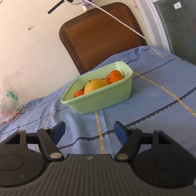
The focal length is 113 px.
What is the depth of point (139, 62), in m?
0.388
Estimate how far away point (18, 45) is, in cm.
48.7
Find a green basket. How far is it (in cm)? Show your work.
Location: (106, 98)
Edges: (62, 103), (133, 76)
Size in pixels = √((133 − 62)² + (103 − 76)²) = 76 px
Physical size ≈ 15.5 cm
Depth = focal length × physical size / size in pixels = 113 × 15.5 / 76 = 23.0 cm
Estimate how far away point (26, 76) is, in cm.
56.6
